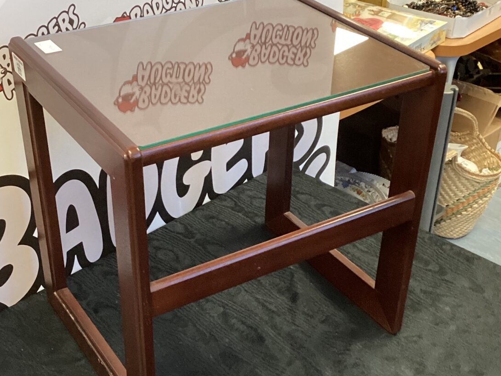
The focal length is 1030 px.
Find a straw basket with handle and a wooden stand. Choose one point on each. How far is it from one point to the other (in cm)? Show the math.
Straw basket with handle: at (466, 181), depth ≈ 233.7 cm
Wooden stand: at (239, 262), depth ≈ 141.2 cm
Offset across the image ≈ 53.5 cm
Depth offset = 233.7 - 141.2 = 92.5 cm
Distance = sqrt(offset across the image^2 + depth offset^2) = sqrt(53.5^2 + 92.5^2) = 106.9 cm
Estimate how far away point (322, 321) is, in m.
1.59
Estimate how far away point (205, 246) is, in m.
1.70
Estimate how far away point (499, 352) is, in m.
1.54
